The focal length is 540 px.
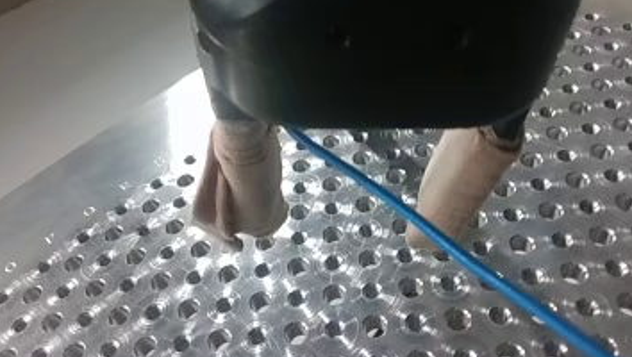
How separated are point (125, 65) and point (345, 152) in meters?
1.641

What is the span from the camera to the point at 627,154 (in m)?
0.221

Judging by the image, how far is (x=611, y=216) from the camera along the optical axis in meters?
0.202

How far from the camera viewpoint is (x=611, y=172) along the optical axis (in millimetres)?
217

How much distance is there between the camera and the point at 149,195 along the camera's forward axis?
258 mm

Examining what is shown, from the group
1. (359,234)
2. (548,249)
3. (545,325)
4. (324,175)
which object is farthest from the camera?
(324,175)

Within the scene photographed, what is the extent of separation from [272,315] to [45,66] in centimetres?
189.3

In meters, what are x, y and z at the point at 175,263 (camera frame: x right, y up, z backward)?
(-0.058, -0.035, -0.227)

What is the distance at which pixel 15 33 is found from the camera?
2.038m

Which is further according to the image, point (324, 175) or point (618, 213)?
point (324, 175)

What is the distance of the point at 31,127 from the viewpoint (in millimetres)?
1598

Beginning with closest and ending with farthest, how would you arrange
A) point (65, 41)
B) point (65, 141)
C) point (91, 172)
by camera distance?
point (91, 172)
point (65, 141)
point (65, 41)

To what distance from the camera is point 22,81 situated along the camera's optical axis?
1784 mm

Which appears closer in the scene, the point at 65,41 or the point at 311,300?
the point at 311,300

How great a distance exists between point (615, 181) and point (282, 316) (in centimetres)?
14.1

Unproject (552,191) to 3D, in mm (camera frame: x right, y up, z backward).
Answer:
(94, -5, -215)

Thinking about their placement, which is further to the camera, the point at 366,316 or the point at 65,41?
the point at 65,41

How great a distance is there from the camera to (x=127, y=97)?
5.284 feet

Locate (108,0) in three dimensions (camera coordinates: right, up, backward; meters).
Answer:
(-0.790, 0.676, -2.087)

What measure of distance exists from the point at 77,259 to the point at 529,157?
0.657 ft

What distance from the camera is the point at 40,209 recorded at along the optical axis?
10.45 inches

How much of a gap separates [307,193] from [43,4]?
231.4 cm

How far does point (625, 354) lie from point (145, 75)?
1.665 metres
